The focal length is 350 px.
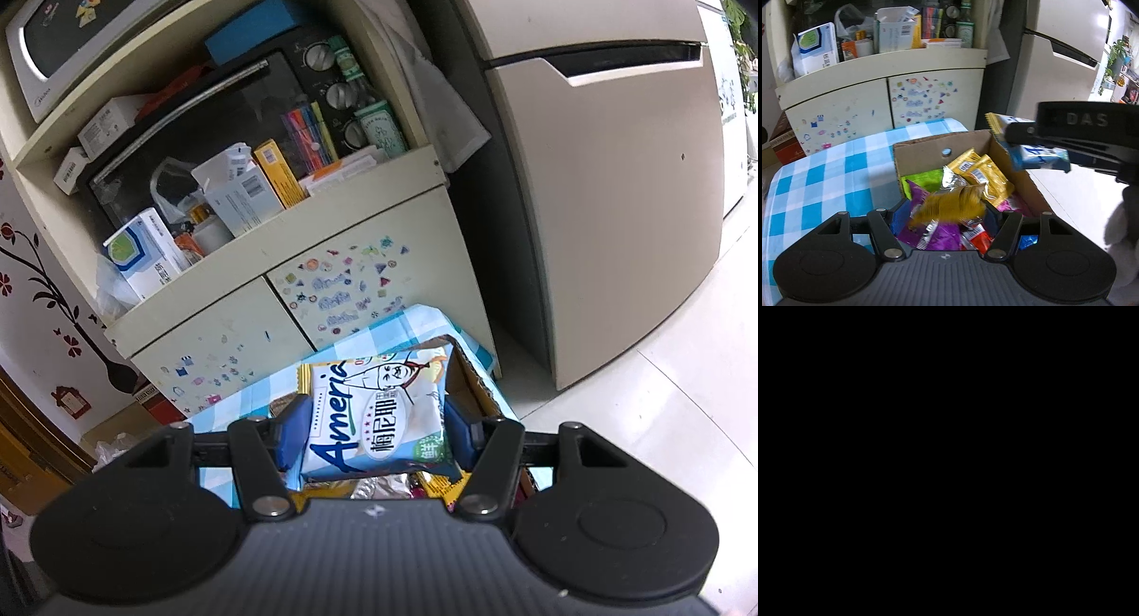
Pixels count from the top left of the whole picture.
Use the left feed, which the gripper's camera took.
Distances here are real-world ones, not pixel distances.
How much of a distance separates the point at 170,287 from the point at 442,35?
1.588ft

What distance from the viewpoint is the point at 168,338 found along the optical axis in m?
0.449

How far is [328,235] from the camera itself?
435mm

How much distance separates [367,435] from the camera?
0.408 ft

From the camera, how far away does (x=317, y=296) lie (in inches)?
18.58

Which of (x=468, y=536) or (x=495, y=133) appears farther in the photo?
(x=495, y=133)

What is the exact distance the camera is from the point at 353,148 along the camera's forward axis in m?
0.464

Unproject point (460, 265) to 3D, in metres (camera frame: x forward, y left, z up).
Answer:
(0.501, -0.124, 0.078)

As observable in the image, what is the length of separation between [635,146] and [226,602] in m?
0.560

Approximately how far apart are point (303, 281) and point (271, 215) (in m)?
0.097

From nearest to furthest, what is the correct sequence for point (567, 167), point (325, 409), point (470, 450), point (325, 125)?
point (470, 450) → point (325, 409) → point (567, 167) → point (325, 125)

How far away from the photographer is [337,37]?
1.155 ft

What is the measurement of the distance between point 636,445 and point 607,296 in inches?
10.25

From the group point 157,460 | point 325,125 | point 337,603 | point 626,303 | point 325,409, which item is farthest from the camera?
point 626,303

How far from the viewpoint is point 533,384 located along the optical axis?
62.8 cm

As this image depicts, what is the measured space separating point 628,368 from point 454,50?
0.619 m

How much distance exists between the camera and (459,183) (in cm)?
56.0

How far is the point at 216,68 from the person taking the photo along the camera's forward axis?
35.3 cm

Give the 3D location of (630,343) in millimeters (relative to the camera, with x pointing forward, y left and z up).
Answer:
(553, -496, -48)

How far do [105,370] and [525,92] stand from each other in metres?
1.329

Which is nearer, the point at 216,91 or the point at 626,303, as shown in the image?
the point at 216,91

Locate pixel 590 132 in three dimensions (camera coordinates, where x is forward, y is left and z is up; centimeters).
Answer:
(32.4, -26.2, 22.6)

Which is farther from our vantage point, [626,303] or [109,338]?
[626,303]
